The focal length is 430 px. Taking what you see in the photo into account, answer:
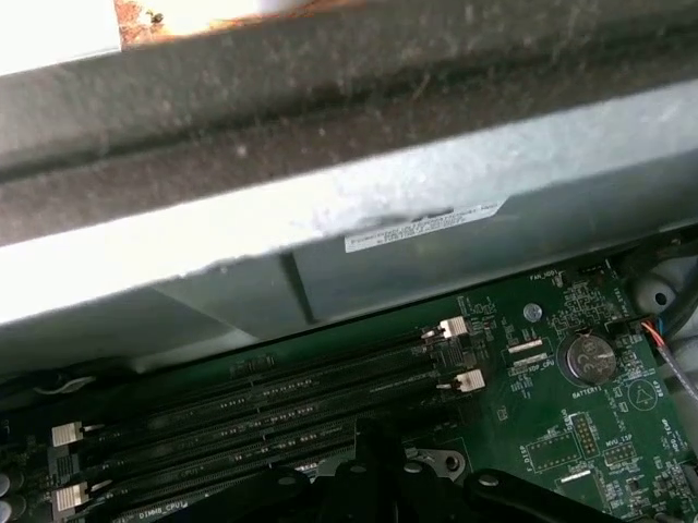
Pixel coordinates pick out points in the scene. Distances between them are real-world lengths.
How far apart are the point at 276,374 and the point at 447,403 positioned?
0.069 meters

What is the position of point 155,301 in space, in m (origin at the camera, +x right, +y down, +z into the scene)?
(-0.045, 0.008, 0.101)

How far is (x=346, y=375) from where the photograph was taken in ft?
0.561

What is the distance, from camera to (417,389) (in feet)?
0.559

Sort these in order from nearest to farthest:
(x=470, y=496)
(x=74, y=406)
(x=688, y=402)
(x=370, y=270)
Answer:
(x=470, y=496), (x=370, y=270), (x=74, y=406), (x=688, y=402)

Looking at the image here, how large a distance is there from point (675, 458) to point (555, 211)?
14.2cm

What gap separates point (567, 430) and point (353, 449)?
86mm

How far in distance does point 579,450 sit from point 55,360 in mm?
192

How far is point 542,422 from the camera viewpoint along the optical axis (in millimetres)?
172

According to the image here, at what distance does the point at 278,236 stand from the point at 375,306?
13.9 cm

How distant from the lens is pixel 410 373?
17.2 centimetres

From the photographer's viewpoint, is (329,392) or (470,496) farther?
(329,392)

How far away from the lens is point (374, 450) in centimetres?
11.2

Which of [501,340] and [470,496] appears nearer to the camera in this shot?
[470,496]

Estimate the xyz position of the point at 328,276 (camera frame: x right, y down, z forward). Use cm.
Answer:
(-0.4, 0.2, 10.2)

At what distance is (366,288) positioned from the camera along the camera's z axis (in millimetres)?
129

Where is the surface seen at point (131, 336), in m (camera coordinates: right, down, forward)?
(-0.064, 0.020, 0.128)

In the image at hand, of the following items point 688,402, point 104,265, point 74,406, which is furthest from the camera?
point 688,402

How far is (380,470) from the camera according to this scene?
0.096 metres

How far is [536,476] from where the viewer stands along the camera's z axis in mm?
167

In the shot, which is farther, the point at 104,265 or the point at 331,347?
the point at 331,347

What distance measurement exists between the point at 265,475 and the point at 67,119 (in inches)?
3.12

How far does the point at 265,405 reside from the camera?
168 millimetres
